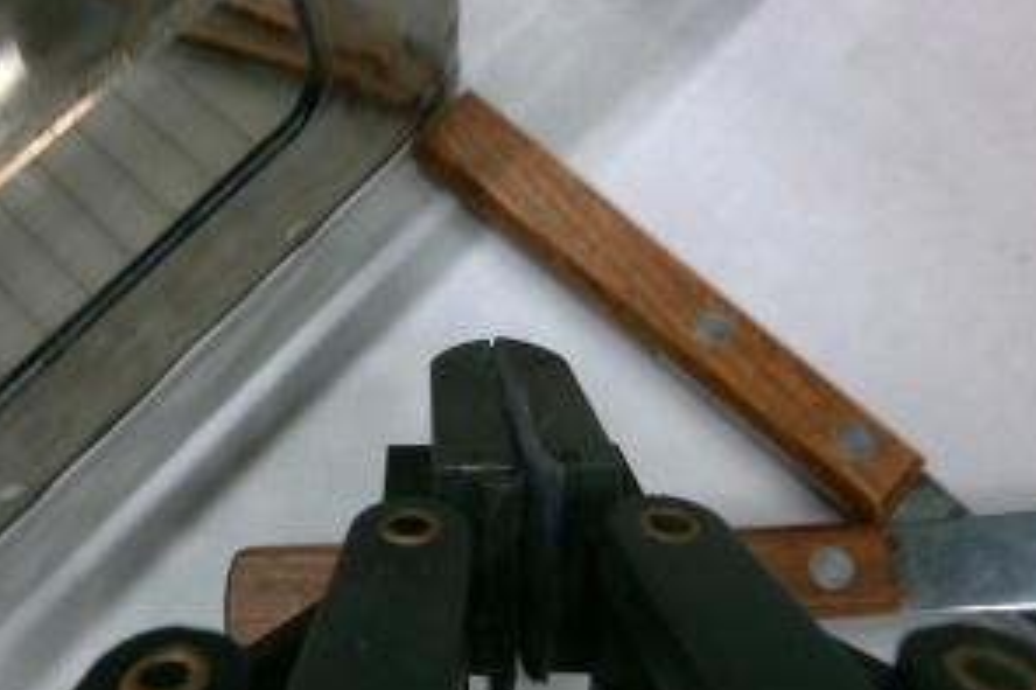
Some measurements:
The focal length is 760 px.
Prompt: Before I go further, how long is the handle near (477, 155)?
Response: 9.8 centimetres

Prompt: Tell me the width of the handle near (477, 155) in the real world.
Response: 1.3 centimetres

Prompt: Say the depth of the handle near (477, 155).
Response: 13.5 centimetres

